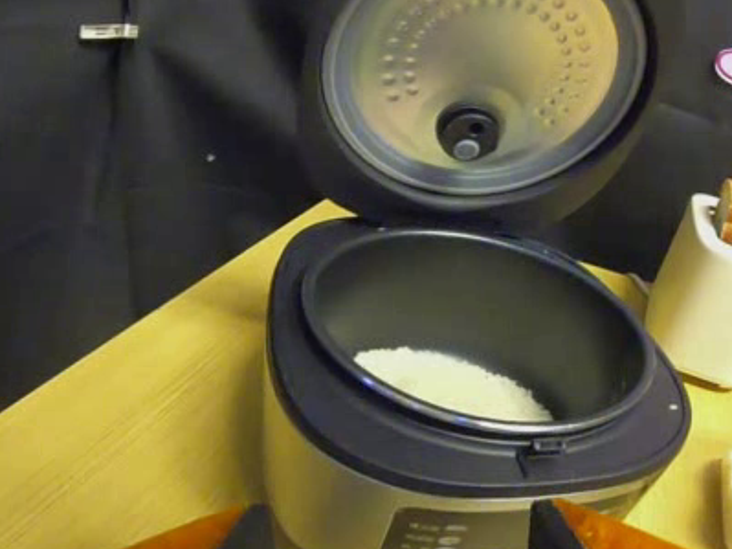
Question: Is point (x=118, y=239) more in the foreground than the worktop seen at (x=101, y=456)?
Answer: nope

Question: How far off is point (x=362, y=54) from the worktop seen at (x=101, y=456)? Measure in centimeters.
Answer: 34.8

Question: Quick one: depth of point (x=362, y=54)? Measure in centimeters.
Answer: 33.0

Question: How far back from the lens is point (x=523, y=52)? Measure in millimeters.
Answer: 332

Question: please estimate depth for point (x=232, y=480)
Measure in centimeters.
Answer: 37.5

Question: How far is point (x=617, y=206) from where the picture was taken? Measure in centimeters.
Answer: 78.7

